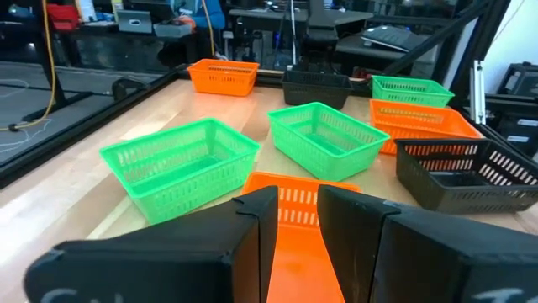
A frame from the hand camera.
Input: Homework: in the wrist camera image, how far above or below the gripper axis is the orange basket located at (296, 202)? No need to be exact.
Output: Down: 10cm.
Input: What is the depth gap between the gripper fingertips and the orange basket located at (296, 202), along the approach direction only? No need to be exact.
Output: 17cm.
